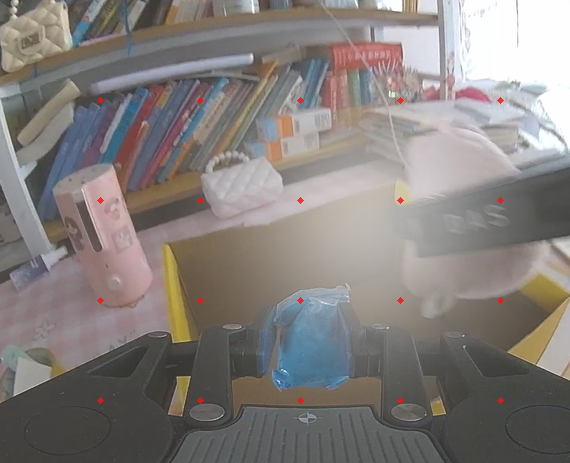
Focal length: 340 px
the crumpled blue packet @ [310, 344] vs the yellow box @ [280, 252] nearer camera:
crumpled blue packet
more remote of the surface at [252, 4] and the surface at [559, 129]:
surface at [559, 129]
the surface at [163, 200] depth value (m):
0.588
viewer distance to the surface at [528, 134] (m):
0.569
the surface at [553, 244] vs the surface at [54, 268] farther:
surface at [54, 268]
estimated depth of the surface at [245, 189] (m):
0.545
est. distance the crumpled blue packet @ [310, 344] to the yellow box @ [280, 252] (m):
0.204
